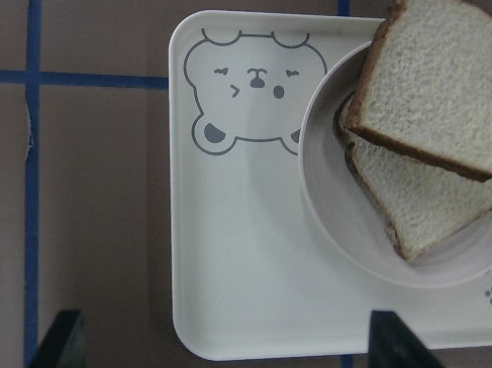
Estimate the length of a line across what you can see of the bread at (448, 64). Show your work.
Physical size: about 11.4 cm
Opposite edges: (416, 158), (470, 4)
Size in pixels = sqrt((470 - 416)^2 + (158 - 4)^2) = 163 px
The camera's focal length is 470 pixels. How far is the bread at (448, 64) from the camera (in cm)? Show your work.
Distance from the camera = focal length * physical size / size in pixels = 470 * 11.4 / 163 = 32.9 cm
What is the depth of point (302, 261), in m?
0.367
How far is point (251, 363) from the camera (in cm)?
36.0
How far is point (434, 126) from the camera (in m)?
0.314
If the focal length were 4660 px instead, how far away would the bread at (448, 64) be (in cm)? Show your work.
Distance from the camera = focal length * physical size / size in pixels = 4660 * 11.4 / 163 = 325.9 cm
